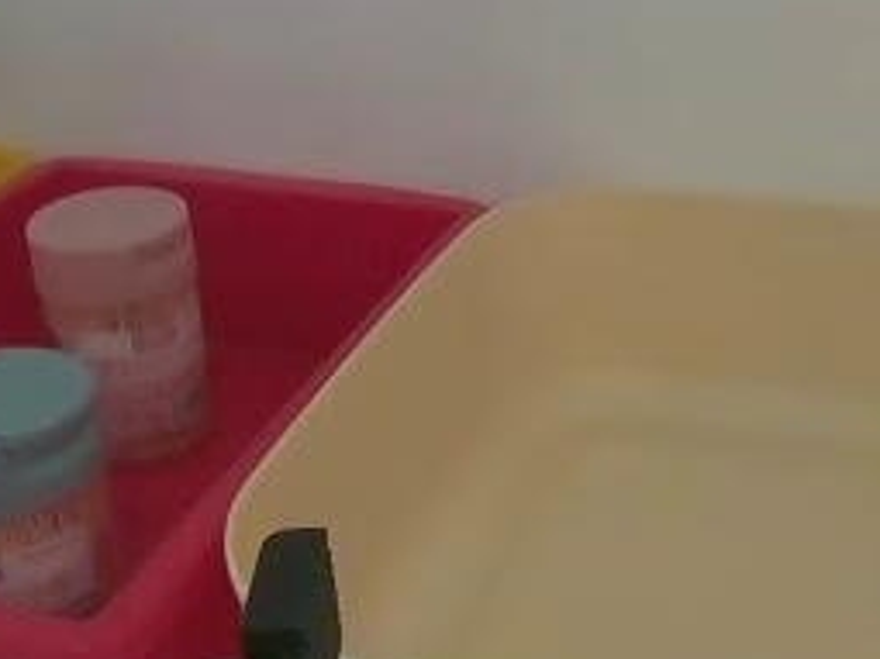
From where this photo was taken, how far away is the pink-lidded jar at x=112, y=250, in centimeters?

Its depth is about 40 centimeters.

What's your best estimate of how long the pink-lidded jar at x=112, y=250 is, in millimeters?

Estimated 87 millimeters.

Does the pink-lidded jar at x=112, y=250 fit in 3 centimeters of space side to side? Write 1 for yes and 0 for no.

0

